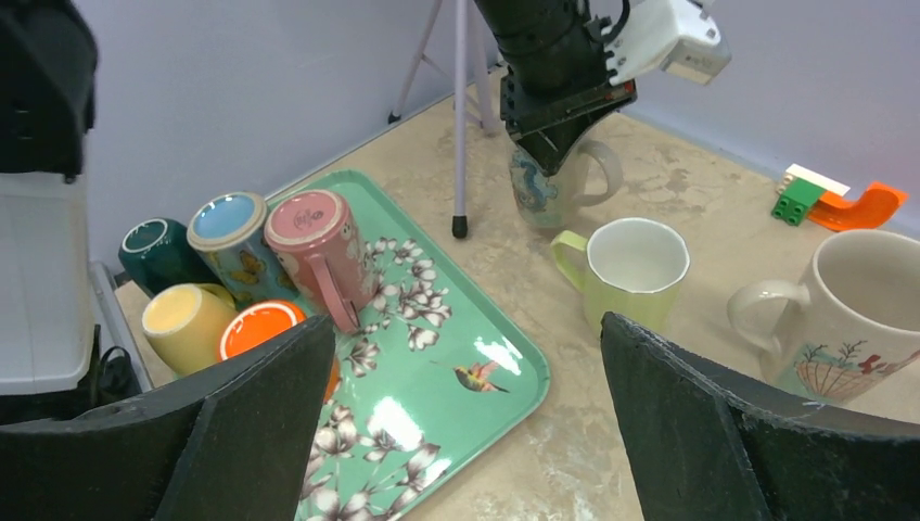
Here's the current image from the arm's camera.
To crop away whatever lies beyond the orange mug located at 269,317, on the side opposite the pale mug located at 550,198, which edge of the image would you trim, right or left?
left
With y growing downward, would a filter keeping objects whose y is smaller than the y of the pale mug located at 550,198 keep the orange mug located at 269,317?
no
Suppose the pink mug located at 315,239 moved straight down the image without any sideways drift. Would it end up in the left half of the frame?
yes
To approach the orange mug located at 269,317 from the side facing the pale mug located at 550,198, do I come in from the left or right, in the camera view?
right
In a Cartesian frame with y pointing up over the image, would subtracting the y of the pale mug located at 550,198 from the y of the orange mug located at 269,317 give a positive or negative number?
negative
